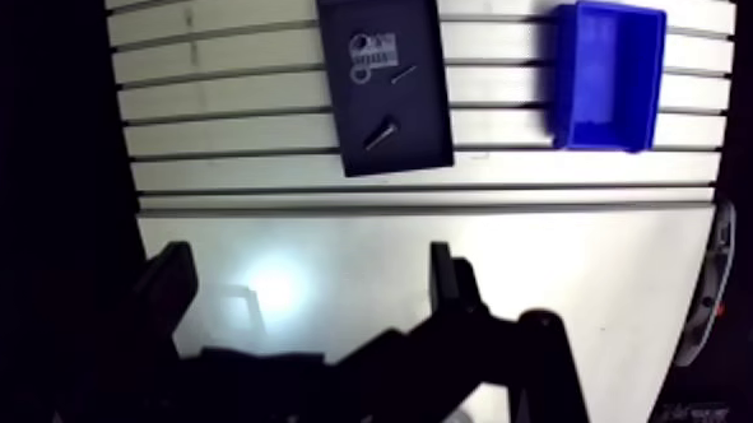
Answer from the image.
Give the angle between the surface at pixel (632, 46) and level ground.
80 degrees

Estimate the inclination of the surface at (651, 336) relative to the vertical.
90 degrees

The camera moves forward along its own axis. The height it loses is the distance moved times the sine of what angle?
67 degrees

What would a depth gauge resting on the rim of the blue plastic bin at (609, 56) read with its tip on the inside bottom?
7.2 centimetres

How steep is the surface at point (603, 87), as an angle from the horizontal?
1 degree

